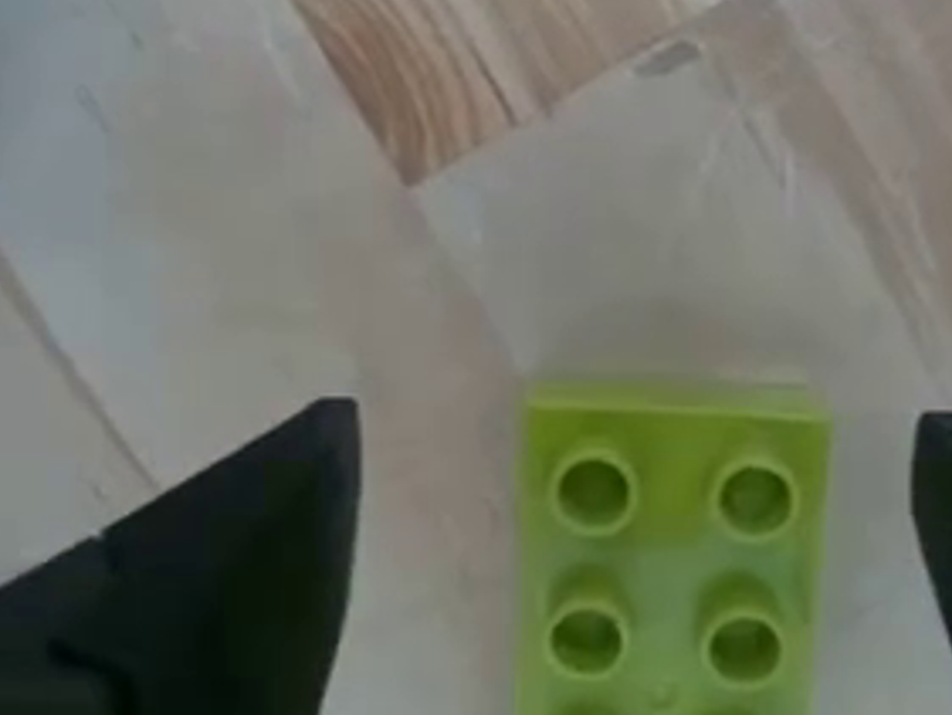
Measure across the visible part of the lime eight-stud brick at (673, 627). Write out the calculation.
Physical size ≈ 3.1 cm
Endpoints: (521, 625), (812, 630)
Size in the image = √((812 − 521)² + (630 − 625)²) = 291 px
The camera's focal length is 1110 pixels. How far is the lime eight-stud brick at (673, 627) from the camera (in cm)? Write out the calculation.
Distance = focal length × physical size / size in the image = 1110 × 3.1 / 291 = 11.8 cm
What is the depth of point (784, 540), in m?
0.113
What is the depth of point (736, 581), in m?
0.114
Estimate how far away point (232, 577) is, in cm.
7.1
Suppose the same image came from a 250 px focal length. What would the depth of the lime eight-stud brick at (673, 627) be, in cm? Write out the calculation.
Distance = focal length × physical size / size in the image = 250 × 3.1 / 291 = 2.7 cm
